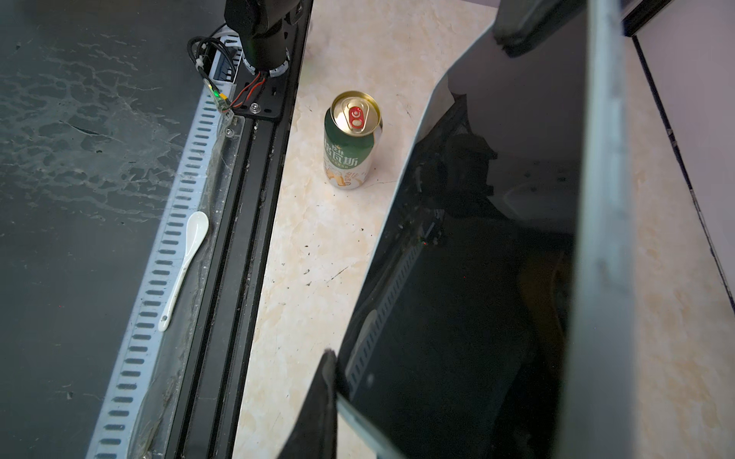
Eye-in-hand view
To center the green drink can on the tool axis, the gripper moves 8 mm to the left and 35 mm up.
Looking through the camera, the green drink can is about 274 mm away.
